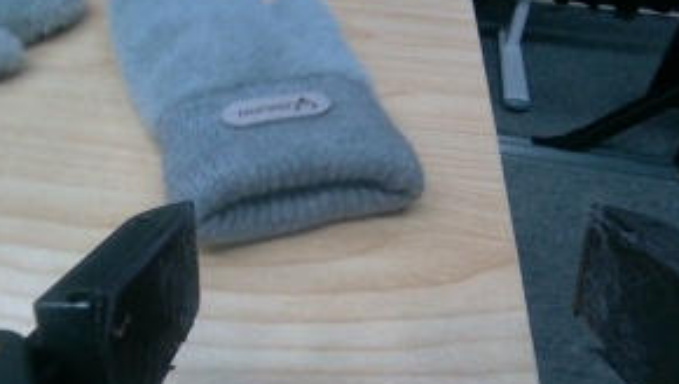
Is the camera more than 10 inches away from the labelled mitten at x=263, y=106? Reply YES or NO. NO
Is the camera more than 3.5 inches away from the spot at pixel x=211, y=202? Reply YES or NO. YES
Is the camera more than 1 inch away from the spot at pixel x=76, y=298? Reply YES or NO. YES
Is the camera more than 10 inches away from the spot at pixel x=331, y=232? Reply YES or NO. NO
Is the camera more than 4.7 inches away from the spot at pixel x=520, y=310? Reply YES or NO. YES
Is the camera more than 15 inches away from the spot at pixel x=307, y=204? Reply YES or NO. NO
